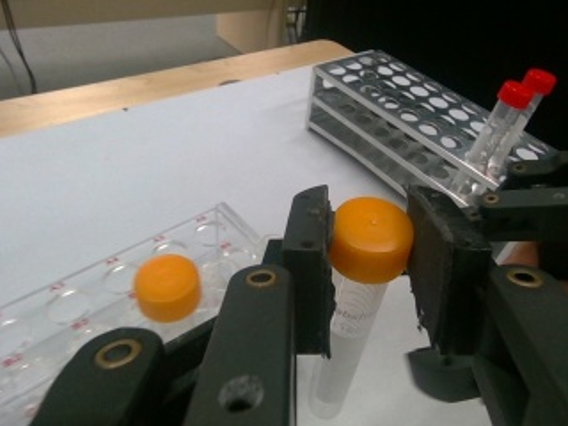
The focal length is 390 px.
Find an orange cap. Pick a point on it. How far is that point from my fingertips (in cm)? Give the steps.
Where the fingertips would meet: pixel (362, 220), depth ≈ 11.2 cm
Orange cap: pixel (167, 279), depth ≈ 12.5 cm
Ahead = object depth - fingertip depth = 12.5 - 11.2 = 1.3 cm
Right of the fingertips ≈ -6.2 cm
Down from the fingertips ≈ 2.0 cm
Distance = √(ahead² + right² + down²) = √(1.3² + (-6.2)² + 2.0²) = 6.6 cm
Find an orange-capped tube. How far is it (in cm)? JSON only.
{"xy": [371, 242], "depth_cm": 9.8}
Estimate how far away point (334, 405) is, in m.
0.20
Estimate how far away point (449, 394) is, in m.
0.12
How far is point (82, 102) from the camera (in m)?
0.43
